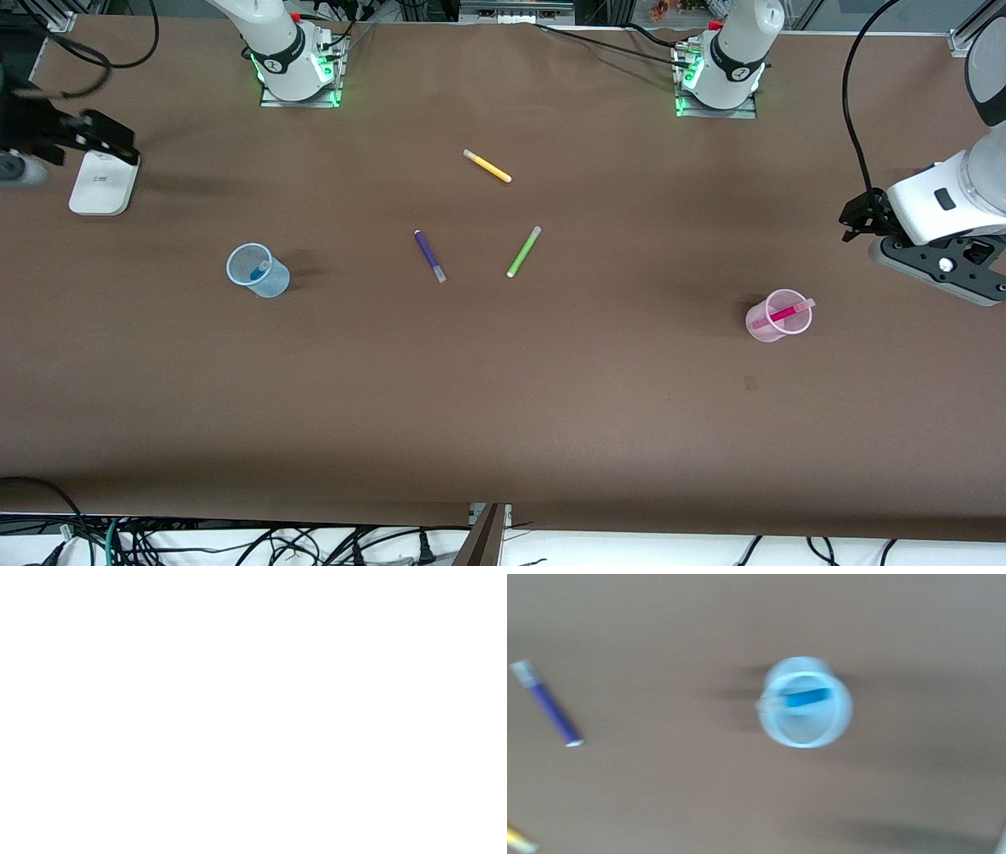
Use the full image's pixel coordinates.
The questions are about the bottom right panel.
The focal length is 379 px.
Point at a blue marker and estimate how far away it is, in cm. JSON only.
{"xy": [805, 698], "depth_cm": 48.2}
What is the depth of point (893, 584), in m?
0.451
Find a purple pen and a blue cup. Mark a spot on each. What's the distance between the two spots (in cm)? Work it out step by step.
Purple pen: at (549, 710), depth ≈ 52.2 cm
Blue cup: at (828, 728), depth ≈ 44.5 cm
Difference across the image ≈ 37.4 cm
Depth difference = 52.2 - 44.5 = 7.7 cm
Distance = sqrt(difference across the image^2 + depth difference^2) = sqrt(37.4^2 + 7.7^2) = 38.2 cm
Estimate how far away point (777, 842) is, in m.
0.610
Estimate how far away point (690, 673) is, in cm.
50.4
